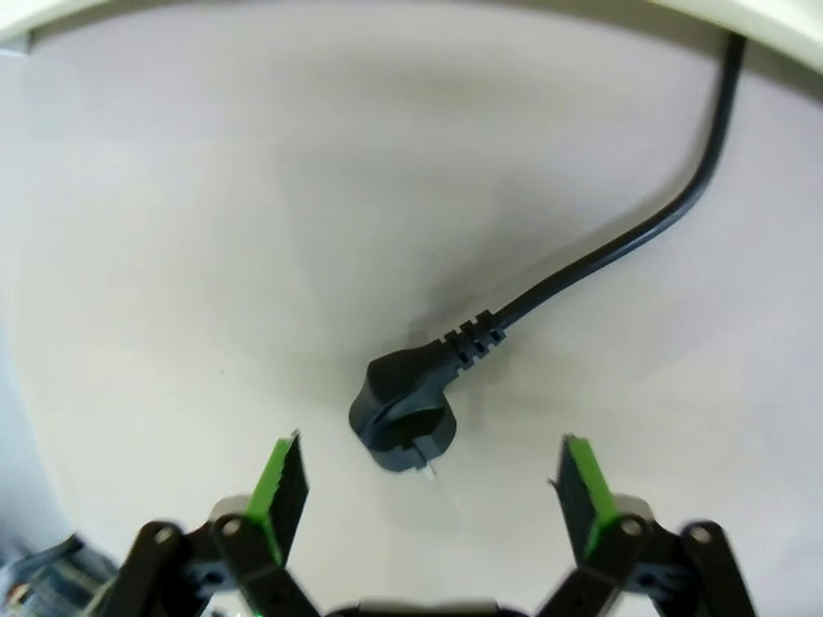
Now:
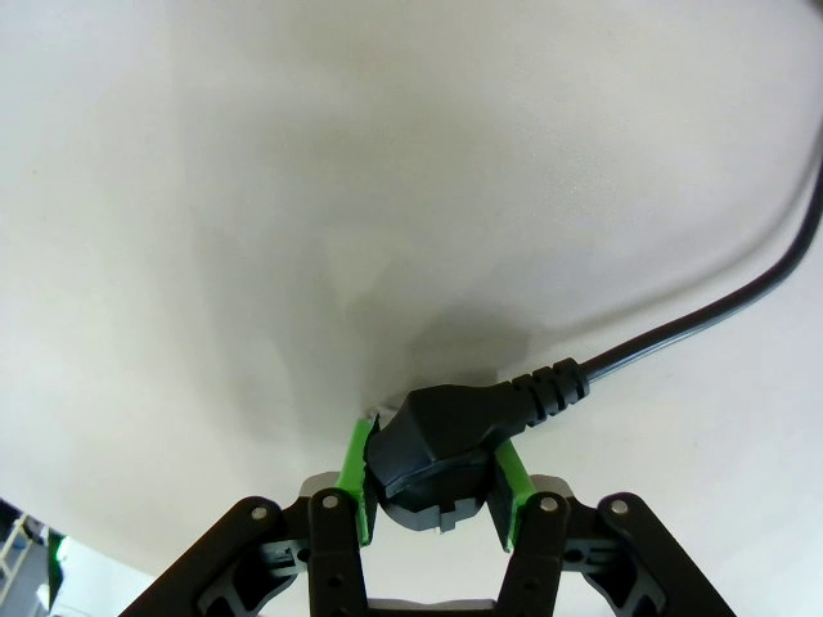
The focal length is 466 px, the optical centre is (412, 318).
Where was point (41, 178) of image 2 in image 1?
[219, 354]
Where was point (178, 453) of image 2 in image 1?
[347, 539]
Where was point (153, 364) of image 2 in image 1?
[325, 476]
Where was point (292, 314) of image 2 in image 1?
hidden
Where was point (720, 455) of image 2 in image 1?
[783, 480]
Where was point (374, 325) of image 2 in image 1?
[483, 431]
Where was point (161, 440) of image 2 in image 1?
[333, 531]
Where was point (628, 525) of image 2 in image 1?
on the gripper
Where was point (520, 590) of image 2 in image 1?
on the gripper
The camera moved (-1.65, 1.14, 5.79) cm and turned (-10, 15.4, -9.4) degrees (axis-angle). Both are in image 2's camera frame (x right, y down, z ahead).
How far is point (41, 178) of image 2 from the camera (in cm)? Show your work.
In image 1: (219, 354)
Lens distortion: too large to triangulate
Depth by eye ≈ 11.4 cm
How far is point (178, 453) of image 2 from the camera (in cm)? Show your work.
In image 1: (347, 539)
Lens distortion: too large to triangulate
Depth by eye ≈ 17.1 cm
